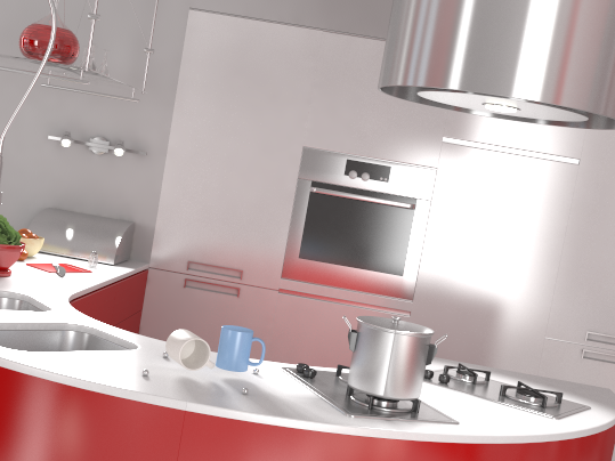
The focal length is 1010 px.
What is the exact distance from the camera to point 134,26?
453 centimetres

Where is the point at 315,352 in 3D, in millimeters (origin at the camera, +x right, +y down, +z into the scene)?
(36, 550, 4557)

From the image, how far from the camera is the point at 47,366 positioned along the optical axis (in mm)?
2251

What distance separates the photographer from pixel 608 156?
445cm

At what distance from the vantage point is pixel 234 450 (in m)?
2.16

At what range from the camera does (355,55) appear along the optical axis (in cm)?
448

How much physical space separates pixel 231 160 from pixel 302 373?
203 cm

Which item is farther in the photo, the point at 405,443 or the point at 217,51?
the point at 217,51

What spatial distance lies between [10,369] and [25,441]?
16 cm

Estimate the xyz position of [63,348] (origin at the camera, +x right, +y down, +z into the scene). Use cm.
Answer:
(-69, 33, 281)

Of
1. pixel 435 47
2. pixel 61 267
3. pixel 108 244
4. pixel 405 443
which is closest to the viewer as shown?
pixel 405 443

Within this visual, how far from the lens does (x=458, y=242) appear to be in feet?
14.8

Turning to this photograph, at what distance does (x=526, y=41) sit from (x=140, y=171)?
8.41ft

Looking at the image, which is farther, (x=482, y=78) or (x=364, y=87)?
(x=364, y=87)

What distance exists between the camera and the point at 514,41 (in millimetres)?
2326

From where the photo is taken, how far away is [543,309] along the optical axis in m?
4.49

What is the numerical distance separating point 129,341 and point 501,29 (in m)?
1.25

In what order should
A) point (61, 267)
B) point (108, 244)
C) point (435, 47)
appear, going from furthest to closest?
point (108, 244) → point (61, 267) → point (435, 47)

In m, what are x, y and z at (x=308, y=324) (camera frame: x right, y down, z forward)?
(0.00, 0.43, 4.55)

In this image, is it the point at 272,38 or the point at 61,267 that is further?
the point at 272,38

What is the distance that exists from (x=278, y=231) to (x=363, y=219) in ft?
1.25

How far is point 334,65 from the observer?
4.49 metres

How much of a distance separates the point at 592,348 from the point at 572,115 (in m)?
2.16
